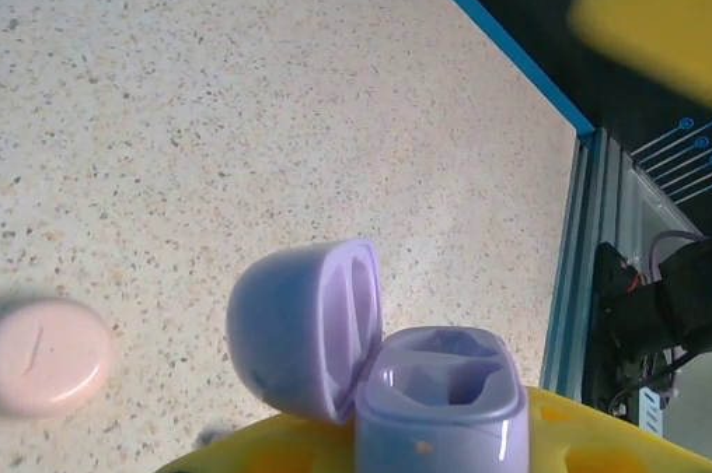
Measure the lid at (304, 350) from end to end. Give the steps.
True size ~ 2.0 cm
Opposite edges: (304, 248), (304, 416)
Apparent size = 416 - 248 = 168 px
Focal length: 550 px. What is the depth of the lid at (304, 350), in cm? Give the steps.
Depth = focal length * true size / apparent size = 550 * 2.0 / 168 = 6.5 cm
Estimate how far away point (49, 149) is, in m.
0.27
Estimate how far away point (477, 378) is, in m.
0.07
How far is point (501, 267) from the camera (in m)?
0.47
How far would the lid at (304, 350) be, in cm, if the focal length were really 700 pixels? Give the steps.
Depth = focal length * true size / apparent size = 700 * 2.0 / 168 = 8.3 cm
